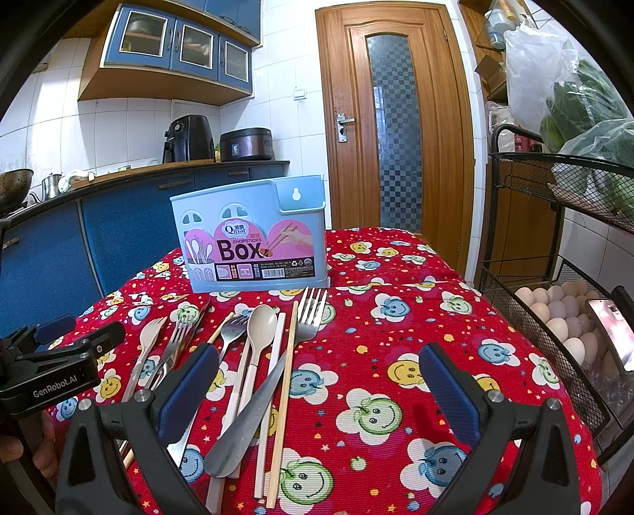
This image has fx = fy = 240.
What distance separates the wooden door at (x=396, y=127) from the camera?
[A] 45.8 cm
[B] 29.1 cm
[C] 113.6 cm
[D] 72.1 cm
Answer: [C]
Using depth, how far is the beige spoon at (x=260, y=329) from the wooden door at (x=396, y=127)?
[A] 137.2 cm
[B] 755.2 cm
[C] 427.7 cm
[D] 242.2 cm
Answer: [A]
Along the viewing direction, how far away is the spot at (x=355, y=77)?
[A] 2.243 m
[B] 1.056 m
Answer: [B]
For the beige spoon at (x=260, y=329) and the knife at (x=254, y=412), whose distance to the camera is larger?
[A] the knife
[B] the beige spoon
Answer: [B]
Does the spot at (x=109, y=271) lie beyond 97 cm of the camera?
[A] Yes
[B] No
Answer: [B]
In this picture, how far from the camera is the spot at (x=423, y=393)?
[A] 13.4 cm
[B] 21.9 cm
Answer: [A]
